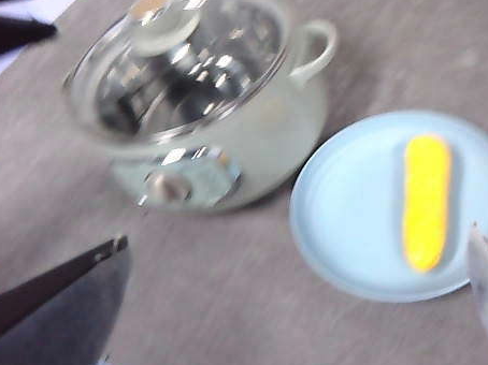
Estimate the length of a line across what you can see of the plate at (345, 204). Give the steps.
True size ≈ 19.8 cm
Opposite edges: (328, 280), (480, 129)
Size in pixels = sqrt((480 - 328)^2 + (280 - 129)^2) = 214 px
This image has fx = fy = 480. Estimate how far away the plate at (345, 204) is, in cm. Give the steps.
Depth = focal length * true size / size in pixels = 480 * 19.8 / 214 = 44.4 cm
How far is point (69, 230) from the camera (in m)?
0.557
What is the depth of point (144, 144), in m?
0.409
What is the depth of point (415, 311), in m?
0.388
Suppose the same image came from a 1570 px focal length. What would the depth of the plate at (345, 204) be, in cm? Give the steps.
Depth = focal length * true size / size in pixels = 1570 * 19.8 / 214 = 145.3 cm
